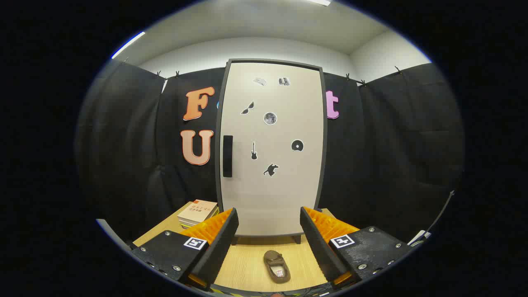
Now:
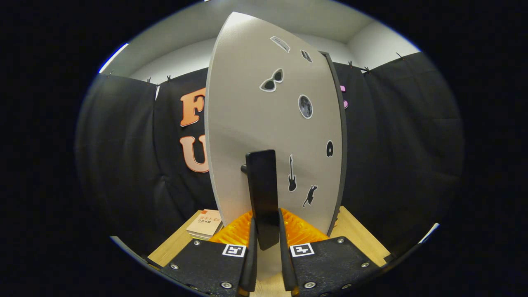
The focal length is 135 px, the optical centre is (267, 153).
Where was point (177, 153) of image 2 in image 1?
[176, 145]
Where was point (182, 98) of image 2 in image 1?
[188, 94]
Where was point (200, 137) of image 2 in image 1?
[200, 132]
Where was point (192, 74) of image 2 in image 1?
[199, 73]
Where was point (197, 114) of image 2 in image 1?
[200, 110]
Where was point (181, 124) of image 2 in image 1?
[184, 118]
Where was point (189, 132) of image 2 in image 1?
[190, 126]
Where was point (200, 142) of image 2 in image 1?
[200, 136]
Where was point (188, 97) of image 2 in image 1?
[193, 94]
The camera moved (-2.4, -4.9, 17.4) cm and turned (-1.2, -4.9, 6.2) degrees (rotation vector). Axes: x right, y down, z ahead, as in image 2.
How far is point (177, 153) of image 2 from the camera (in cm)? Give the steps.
Same point in image 1: (176, 145)
Lens distortion: too large to triangulate
Depth by eye ≈ 85.4 cm
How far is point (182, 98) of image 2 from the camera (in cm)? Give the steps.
Same point in image 1: (188, 94)
Lens distortion: too large to triangulate
Depth by eye ≈ 82.5 cm
